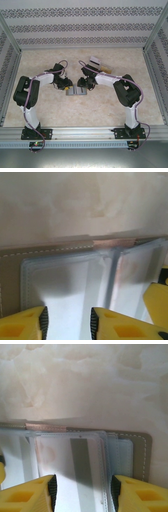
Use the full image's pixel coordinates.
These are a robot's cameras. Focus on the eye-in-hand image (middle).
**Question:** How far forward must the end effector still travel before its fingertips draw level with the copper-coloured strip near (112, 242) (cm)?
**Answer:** 3.7 centimeters

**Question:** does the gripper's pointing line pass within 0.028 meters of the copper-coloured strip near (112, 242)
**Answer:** Nope

